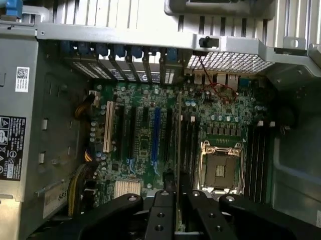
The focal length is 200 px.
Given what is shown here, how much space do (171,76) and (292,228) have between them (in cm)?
24.0

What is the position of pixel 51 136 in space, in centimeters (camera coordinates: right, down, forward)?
(-13.1, 1.7, 23.8)

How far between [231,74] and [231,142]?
0.12 m

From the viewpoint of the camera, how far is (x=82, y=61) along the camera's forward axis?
24.3 centimetres

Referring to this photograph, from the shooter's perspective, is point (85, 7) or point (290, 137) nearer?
point (290, 137)

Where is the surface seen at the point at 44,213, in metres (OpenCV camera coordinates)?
(-0.140, 0.111, 0.237)

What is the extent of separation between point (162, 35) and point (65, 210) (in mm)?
277

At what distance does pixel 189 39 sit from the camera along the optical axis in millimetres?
196

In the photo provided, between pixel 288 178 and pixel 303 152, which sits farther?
pixel 288 178

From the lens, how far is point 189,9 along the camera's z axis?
0.36 metres

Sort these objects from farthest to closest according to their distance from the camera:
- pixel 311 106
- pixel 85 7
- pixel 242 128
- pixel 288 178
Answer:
pixel 85 7
pixel 242 128
pixel 288 178
pixel 311 106

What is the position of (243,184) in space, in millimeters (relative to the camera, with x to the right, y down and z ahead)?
(144, 108, 337)

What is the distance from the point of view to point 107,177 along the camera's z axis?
34.0cm

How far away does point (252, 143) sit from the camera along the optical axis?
1.114 ft

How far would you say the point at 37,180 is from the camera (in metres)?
0.22

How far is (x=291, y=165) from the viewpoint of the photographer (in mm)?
298

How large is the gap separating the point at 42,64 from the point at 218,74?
0.807 feet

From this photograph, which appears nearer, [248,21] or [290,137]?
[290,137]

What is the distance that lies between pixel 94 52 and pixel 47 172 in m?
0.15

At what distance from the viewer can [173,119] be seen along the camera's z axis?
1.124 ft

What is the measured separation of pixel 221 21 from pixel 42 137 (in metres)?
0.36

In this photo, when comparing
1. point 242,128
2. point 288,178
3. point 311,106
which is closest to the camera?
point 311,106

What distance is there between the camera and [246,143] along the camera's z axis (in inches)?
13.47
